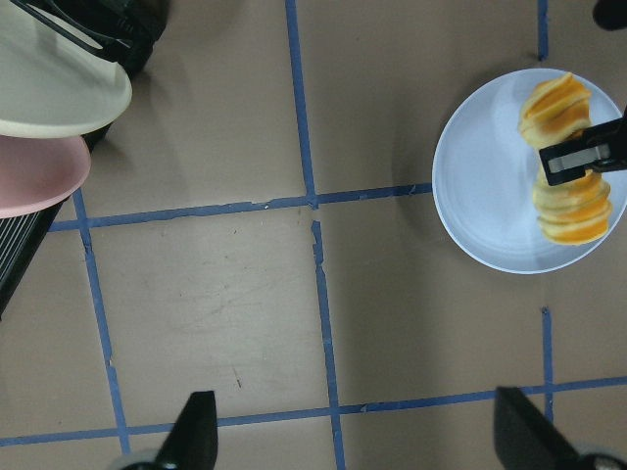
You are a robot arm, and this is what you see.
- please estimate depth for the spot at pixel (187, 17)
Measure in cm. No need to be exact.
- 44cm
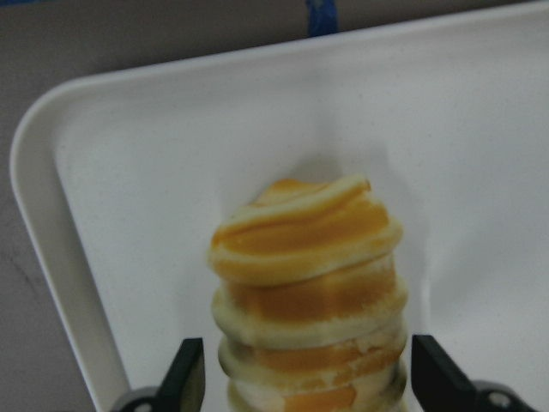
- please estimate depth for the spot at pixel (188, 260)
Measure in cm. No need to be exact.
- 16cm
